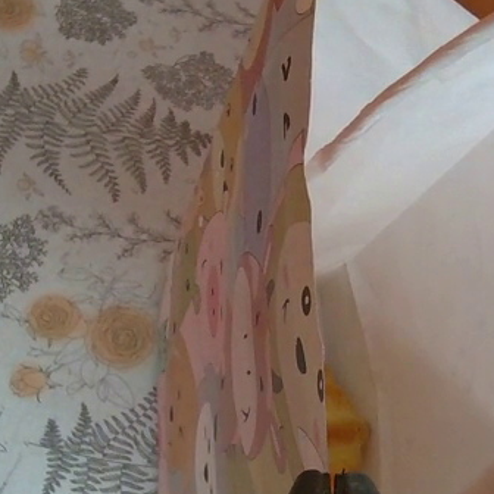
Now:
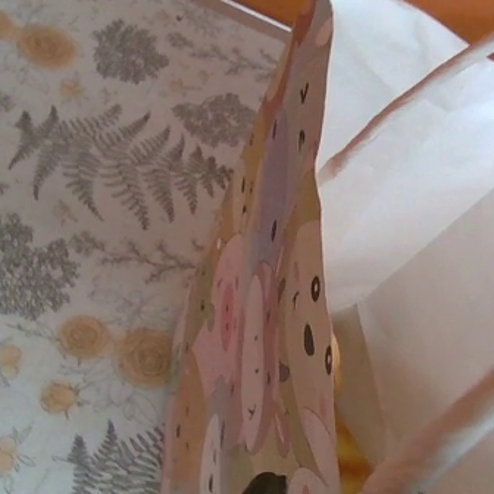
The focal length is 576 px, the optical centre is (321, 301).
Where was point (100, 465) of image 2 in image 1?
[74, 448]
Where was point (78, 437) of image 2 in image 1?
[51, 420]
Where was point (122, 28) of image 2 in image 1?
out of view
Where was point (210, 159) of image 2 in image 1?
[184, 124]
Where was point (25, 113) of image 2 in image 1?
out of view
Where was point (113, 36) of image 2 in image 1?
out of view
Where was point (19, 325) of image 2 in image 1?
out of view
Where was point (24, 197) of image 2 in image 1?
out of view
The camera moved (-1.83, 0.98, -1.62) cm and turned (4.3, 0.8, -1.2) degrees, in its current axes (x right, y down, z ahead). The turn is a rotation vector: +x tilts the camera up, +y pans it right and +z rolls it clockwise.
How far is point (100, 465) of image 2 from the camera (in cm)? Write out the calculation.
In image 1: (74, 448)
Lens distortion: small
Corrected for the turn = (74, 448) rotated by (-4.3, -0.8, 1.2) degrees = (55, 491)
Disparity in x = 55 − 100 = -45 px
Pixels from centre = 55 − 321 = -266 px
Depth = (focal length × move right − pixels from centre × move ahead) ÷ disparity = (576 × (-1.83) − (-266) × (-1.62)) ÷ (-45) = (-1054.08 − 430.92) ÷ (-45) = -1485 ÷ (-45) = 33.0 cm
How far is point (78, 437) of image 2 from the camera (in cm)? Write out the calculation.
In image 1: (51, 420)
Lens distortion: small
Corrected for the turn = (51, 420) rotated by (-4.3, -0.8, 1.2) degrees = (33, 461)
Disparity in x = 33 − 78 = -45 px
Pixels from centre = 33 − 321 = -288 px
Depth = (focal length × move right − pixels from centre × move ahead) ÷ disparity = (576 × (-1.83) − (-288) × (-1.62)) ÷ (-45) = (-1054.08 − 466.56) ÷ (-45) = -1520.64 ÷ (-45) = 33.8 cm
